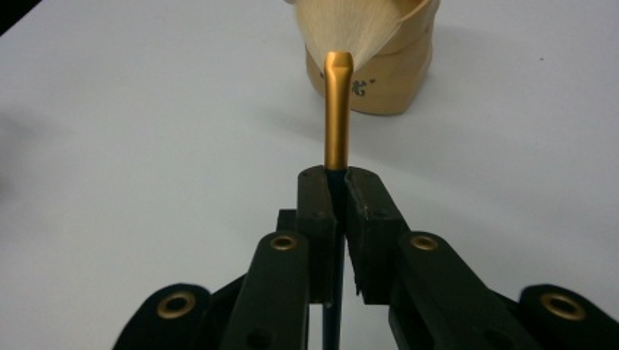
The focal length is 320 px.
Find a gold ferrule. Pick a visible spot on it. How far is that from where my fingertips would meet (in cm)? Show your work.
Where the fingertips would meet: at (334, 193), depth ≈ 11.2 cm
Gold ferrule: at (337, 60), depth ≈ 8.2 cm
Forward = object depth - fingertip depth = 8.2 - 11.2 = -3.0 cm
Right of the fingertips ≈ -0.1 cm
Down from the fingertips ≈ -3.6 cm
Total distance = √(forward² + right² + down²) = √((-3.0)² + (-0.1)² + (-3.6)²) = 4.7 cm
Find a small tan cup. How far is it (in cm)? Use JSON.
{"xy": [387, 80], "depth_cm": 18.4}
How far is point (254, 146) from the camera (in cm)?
23.5
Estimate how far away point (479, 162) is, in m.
0.19
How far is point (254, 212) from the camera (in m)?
0.21
